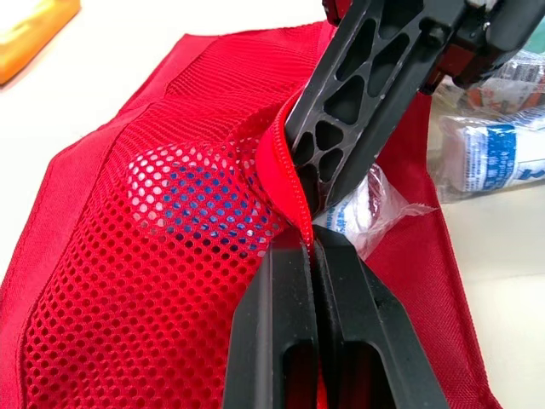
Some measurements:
<question>From the viewpoint of this shot, is the spot at (266, 198) under 0.053 m away?</question>
<answer>Nope.</answer>
<question>please estimate depth for the spot at (68, 354)</question>
<answer>The camera is 0.107 m from the spot at (68, 354).</answer>
<question>Relative to the camera, is the spot at (399, 25) farther off than the spot at (490, 100)?</question>
<answer>Nope.</answer>
<question>Report the depth value at the spot at (498, 279).</question>
<answer>About 0.121 m.</answer>
<question>For this photo, is the spot at (461, 84) or the spot at (152, 158) closer to the camera?</question>
<answer>The spot at (461, 84) is closer to the camera.</answer>
<question>What distance is there between the spot at (498, 279) and the spot at (490, 100)?</question>
<answer>Best guess: 0.104 m.</answer>
